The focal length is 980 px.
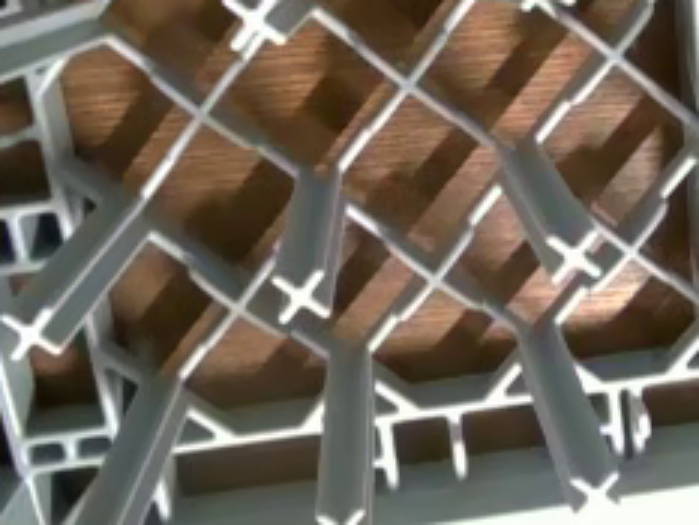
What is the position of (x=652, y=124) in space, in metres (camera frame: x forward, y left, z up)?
(0.269, -0.086, 0.039)

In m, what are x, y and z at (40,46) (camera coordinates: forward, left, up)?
(0.207, 0.065, 0.046)

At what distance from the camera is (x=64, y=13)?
21.6cm

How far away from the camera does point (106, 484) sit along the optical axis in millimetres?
233

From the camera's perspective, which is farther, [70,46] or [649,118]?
[649,118]

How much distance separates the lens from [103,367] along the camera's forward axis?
0.280 meters

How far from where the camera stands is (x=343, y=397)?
0.828 feet

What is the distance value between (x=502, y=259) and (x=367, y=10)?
8.2 centimetres

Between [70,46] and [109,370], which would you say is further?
[109,370]

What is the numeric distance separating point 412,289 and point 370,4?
8.0 centimetres

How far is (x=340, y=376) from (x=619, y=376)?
0.082 meters

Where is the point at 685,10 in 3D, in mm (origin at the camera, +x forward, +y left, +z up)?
(247, -89, 66)

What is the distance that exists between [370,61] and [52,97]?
8.7 cm

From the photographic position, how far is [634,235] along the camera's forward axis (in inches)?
10.36

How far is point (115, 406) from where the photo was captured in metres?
0.287

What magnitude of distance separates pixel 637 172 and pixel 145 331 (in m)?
0.151

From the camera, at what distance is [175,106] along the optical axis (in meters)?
0.272

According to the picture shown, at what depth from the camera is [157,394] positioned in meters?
0.271

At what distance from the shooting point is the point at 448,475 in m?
0.295

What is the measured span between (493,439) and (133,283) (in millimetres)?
117
